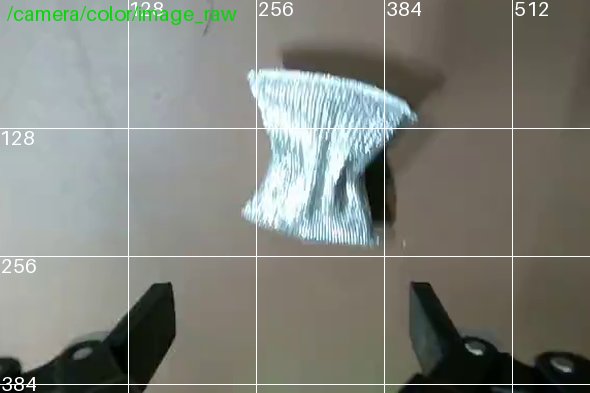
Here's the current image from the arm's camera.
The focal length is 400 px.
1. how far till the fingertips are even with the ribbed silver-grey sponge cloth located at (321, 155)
76 mm.
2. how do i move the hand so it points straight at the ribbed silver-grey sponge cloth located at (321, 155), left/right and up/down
Right by 11 mm / up by 41 mm.
